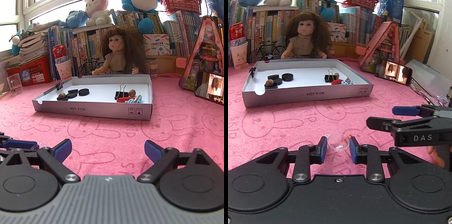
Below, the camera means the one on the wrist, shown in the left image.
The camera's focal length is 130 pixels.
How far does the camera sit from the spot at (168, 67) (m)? approx. 0.518 m
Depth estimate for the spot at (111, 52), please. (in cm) approx. 50.0 cm
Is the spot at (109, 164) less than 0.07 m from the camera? no
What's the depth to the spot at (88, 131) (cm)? approx. 23.3 cm
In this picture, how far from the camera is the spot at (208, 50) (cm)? approx. 27.5 cm
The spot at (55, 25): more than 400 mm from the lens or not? yes
